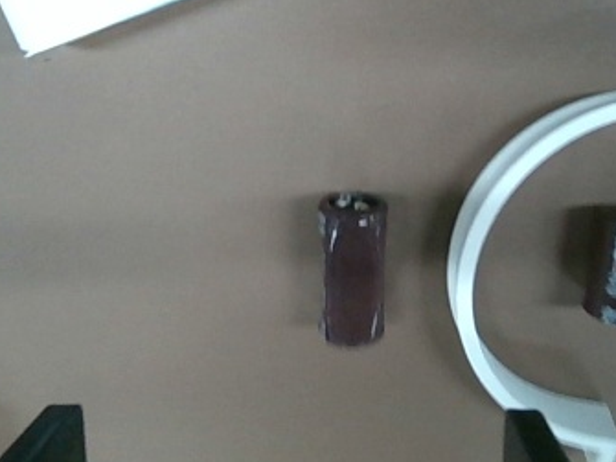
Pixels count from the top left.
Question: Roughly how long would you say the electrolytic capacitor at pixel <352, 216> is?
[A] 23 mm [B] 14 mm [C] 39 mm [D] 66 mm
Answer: D

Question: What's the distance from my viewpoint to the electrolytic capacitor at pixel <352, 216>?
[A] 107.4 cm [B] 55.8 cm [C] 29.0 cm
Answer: C

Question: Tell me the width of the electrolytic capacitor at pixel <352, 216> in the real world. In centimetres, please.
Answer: 2.5 cm

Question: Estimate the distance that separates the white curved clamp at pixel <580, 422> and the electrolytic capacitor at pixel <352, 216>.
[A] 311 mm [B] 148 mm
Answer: B

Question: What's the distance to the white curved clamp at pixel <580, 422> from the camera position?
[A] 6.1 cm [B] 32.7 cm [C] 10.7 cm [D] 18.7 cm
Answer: B

